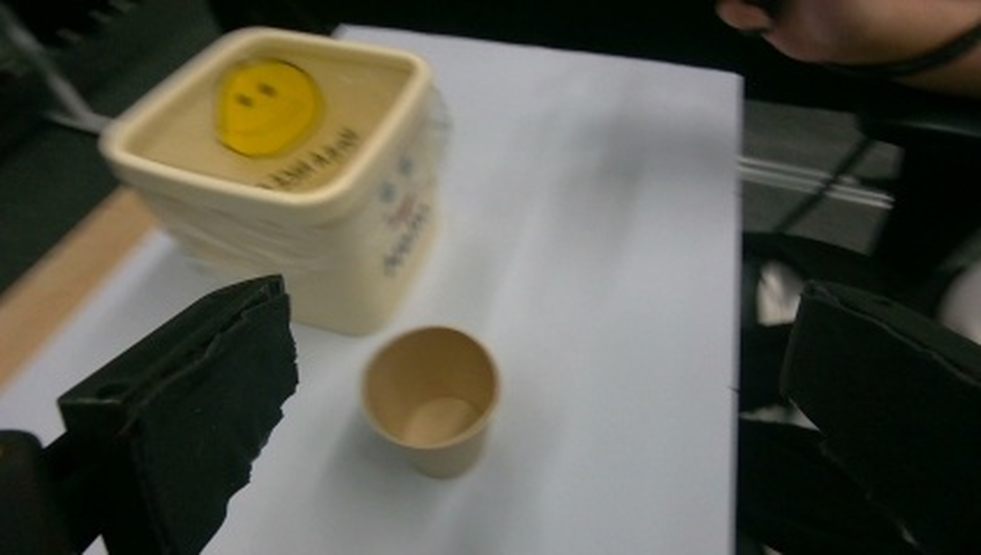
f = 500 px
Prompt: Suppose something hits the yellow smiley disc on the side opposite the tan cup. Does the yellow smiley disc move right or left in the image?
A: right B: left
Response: A: right

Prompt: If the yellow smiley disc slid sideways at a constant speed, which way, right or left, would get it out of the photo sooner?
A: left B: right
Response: A: left

